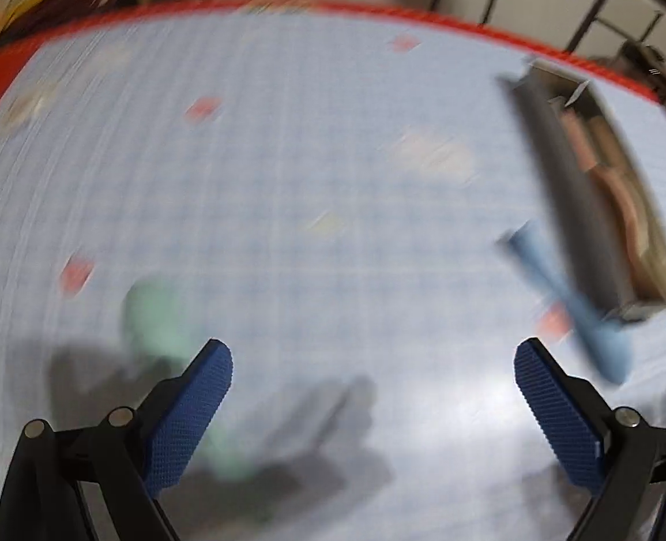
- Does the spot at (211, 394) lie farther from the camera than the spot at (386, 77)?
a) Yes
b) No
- b
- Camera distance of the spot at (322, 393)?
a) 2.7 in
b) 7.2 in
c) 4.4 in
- b
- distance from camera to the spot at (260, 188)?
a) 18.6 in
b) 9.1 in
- b
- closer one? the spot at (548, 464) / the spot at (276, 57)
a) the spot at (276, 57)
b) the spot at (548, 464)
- b
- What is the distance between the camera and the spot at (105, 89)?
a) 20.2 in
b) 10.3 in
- b
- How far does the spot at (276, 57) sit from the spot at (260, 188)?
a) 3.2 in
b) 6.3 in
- b
